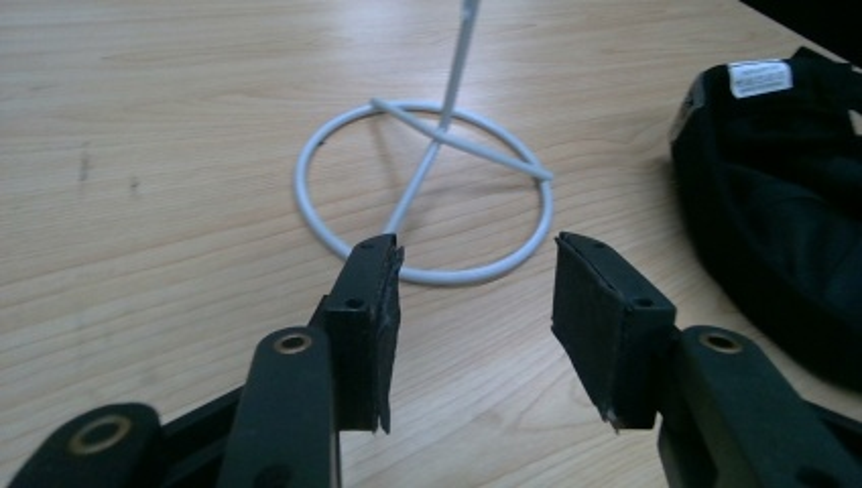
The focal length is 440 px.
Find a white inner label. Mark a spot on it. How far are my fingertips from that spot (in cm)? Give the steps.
Where the fingertips would meet: pixel (470, 252), depth: about 11.2 cm
White inner label: pixel (759, 76), depth: about 24.1 cm
Ahead = object depth - fingertip depth = 24.1 - 11.2 = 12.9 cm
Right of the fingertips: about 17.1 cm
Down from the fingertips: about -9.5 cm
Distance = sqrt(ahead^2 + right^2 + down^2) = sqrt(12.9^2 + 17.1^2 + (-9.5)^2) = 23.4 cm
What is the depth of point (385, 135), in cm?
26.0
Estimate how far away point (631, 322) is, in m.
0.07
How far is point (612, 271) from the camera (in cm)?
8.2
